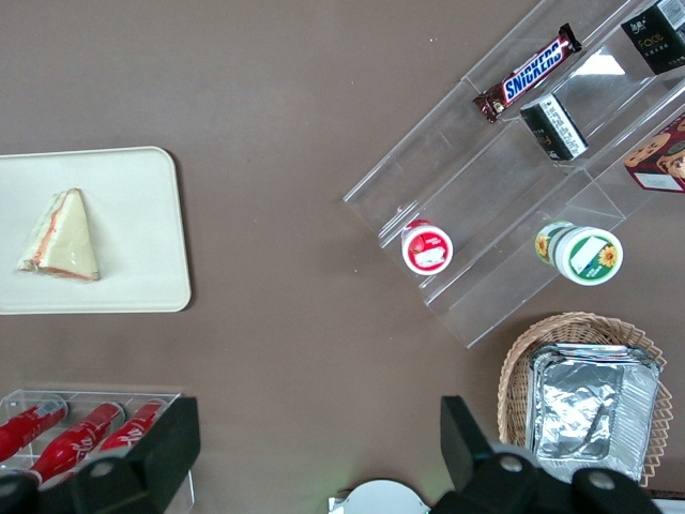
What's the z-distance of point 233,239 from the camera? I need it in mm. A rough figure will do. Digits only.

621

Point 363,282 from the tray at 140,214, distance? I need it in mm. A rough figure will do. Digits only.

341

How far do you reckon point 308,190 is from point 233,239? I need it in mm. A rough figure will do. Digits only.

133

